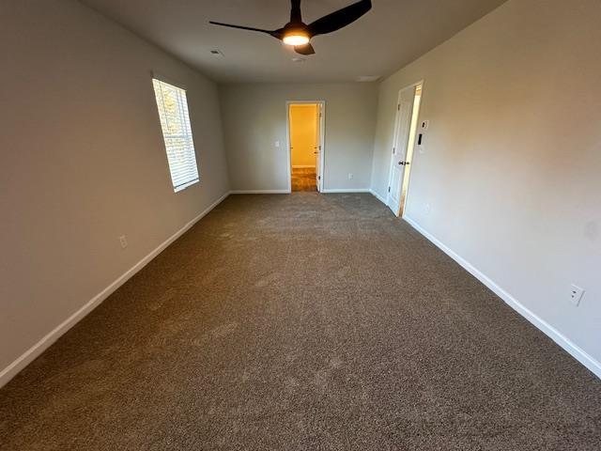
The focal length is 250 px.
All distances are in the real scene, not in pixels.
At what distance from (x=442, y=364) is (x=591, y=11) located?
2.33 meters

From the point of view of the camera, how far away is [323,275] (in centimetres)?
256

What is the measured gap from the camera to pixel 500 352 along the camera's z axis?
166cm

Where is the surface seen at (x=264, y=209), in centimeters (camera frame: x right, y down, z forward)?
(-71, -32, 485)

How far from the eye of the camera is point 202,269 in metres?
2.71

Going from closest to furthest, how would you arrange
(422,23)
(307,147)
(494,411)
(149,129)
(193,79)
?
(494,411), (422,23), (149,129), (193,79), (307,147)

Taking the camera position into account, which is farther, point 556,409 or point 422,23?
point 422,23

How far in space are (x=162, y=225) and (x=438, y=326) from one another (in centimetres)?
319

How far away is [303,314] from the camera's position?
79.7 inches

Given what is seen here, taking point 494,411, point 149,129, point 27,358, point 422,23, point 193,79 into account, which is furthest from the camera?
point 193,79

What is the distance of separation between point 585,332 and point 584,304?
0.17m

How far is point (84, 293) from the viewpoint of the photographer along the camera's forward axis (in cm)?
204

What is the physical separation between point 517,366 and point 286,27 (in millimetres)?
2800

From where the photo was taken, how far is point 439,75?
3.05 meters

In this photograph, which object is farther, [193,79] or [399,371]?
[193,79]

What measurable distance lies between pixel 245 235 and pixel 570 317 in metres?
3.30

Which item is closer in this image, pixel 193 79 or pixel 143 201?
pixel 143 201

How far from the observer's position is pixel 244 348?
171 centimetres

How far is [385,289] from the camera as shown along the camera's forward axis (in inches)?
91.5

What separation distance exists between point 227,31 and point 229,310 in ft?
9.06

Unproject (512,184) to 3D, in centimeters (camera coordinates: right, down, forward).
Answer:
(179, -34, 209)

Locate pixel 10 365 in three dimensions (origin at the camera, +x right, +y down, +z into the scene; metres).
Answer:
(-1.76, 0.85, 1.50)

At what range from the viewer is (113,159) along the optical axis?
2328mm
